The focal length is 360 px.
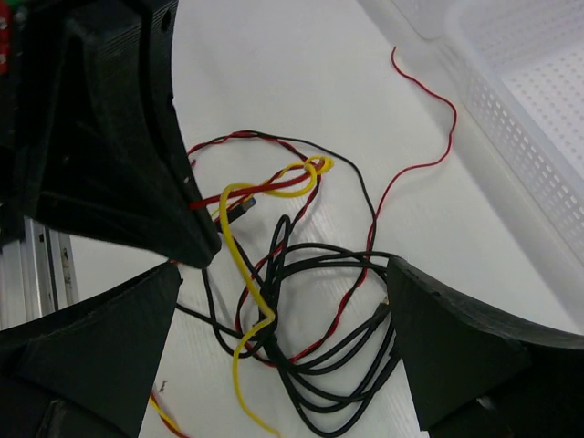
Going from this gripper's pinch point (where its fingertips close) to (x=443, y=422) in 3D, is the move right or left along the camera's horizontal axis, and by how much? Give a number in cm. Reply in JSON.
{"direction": "right", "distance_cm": 4.4}

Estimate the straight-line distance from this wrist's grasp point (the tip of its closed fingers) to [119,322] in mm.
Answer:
67

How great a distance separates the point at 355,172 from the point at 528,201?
17.7 cm

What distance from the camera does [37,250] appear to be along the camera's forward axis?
417mm

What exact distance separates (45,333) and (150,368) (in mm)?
49

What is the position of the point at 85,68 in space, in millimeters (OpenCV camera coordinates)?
(-58, -43, 100)

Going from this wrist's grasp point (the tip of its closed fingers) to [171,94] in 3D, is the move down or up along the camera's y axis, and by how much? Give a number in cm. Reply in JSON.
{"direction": "up", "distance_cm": 7.1}

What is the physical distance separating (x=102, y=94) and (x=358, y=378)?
308mm

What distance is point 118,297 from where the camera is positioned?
101mm

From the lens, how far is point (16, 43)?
0.293 ft

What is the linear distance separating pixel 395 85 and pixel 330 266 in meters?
0.240

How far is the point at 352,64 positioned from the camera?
17.89 inches

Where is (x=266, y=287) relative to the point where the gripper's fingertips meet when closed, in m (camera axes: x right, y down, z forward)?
(-0.021, 0.045, 0.203)

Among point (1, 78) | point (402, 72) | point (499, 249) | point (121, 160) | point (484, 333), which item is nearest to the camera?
point (484, 333)

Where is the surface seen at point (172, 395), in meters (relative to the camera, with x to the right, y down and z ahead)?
(-0.117, 0.167, 0.343)

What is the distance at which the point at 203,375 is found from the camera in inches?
13.61

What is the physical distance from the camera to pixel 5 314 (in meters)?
0.394

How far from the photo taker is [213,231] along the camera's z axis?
183mm

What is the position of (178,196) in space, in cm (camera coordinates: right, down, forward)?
(-5.1, -1.1, 15.9)

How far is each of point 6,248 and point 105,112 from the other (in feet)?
1.401

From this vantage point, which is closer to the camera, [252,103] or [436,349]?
[436,349]

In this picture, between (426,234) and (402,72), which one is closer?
(426,234)

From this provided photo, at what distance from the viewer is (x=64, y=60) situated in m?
0.099

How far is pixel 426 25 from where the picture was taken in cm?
42.8

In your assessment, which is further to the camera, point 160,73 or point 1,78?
point 160,73

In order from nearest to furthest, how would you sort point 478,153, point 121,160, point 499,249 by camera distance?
point 121,160
point 499,249
point 478,153

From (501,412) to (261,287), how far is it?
0.975 feet
